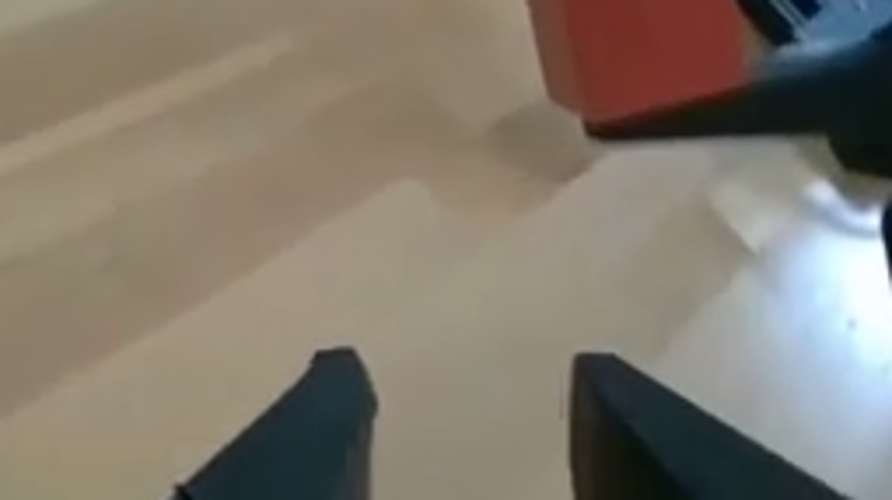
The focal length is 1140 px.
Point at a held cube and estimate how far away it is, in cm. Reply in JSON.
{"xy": [641, 22], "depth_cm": 19.8}
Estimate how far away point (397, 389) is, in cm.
46.8
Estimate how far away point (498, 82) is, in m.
0.622
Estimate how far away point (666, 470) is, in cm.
8.0
